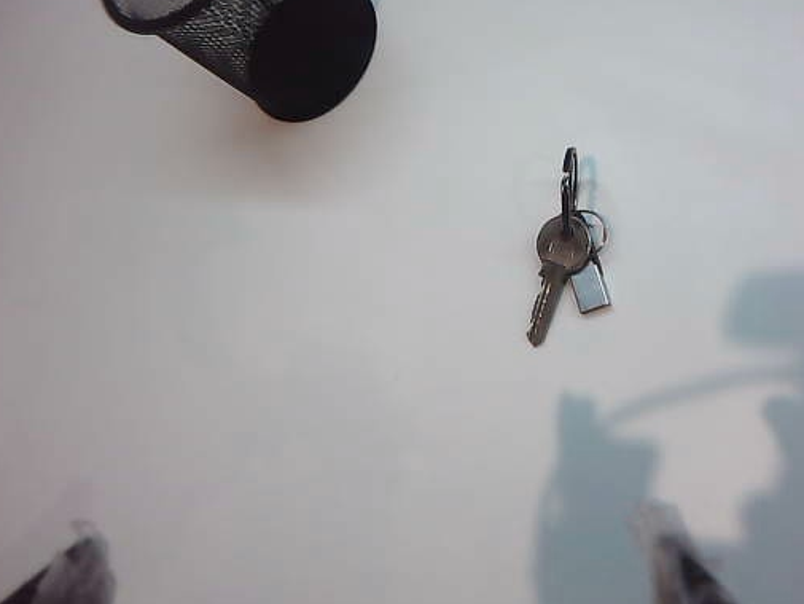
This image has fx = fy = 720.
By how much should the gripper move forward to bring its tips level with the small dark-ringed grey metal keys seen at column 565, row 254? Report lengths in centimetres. 18.9 centimetres
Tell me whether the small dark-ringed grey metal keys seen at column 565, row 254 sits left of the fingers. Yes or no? No
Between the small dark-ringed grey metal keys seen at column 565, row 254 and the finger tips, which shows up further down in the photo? The finger tips
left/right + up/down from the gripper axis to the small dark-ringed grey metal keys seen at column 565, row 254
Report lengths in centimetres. 5.3 centimetres to the right and 6.7 centimetres down
